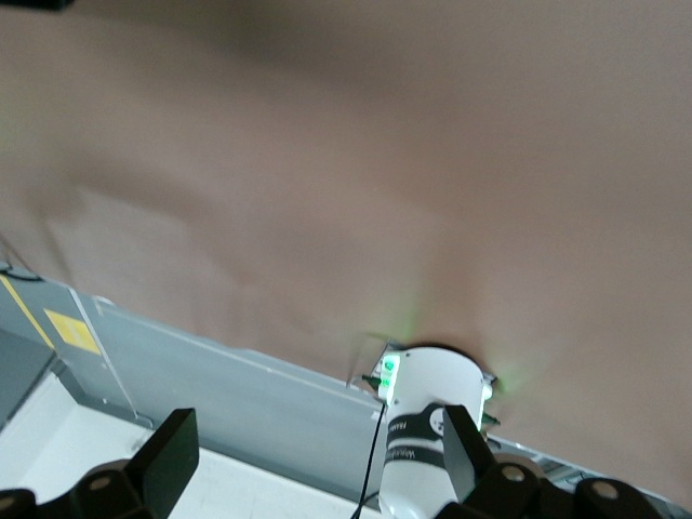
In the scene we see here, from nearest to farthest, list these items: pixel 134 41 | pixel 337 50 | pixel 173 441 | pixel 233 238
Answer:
pixel 173 441 → pixel 337 50 → pixel 134 41 → pixel 233 238

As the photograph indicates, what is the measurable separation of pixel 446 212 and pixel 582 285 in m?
0.19

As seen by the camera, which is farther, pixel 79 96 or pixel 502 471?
pixel 79 96

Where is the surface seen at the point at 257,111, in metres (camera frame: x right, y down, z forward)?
(-0.097, -0.159, 0.444)

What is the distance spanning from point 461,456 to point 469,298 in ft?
1.50

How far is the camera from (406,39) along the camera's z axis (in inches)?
13.96

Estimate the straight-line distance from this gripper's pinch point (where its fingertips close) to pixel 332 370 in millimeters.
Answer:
664

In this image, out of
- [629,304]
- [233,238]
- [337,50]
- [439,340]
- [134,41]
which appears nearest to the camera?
[337,50]

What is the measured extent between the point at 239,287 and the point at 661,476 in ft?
2.72

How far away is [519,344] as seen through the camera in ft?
1.97

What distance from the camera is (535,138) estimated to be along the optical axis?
0.39 metres

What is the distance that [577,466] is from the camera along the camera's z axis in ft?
2.69

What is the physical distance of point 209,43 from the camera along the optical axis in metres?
0.40

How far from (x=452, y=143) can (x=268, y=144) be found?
20.2cm

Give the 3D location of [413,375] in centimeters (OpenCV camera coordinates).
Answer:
(10.0, 17.6, 64.4)

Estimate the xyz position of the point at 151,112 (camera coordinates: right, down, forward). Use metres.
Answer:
(-0.229, -0.173, 0.483)

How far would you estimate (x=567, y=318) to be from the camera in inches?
21.13

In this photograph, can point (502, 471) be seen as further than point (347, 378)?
No

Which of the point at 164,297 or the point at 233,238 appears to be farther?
the point at 164,297

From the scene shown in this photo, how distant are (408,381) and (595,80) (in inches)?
18.27

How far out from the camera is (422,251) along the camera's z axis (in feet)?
1.72

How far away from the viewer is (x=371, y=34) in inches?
14.10

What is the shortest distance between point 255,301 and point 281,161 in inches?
11.86

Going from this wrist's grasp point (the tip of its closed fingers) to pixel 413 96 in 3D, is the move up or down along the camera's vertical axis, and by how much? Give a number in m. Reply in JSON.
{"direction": "up", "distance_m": 0.213}

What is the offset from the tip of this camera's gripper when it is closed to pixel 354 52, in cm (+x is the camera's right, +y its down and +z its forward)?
(1.6, -24.7, 20.9)

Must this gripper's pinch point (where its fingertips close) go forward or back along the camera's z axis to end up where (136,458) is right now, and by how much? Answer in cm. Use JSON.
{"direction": "back", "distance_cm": 5.0}

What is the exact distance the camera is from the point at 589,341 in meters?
0.56
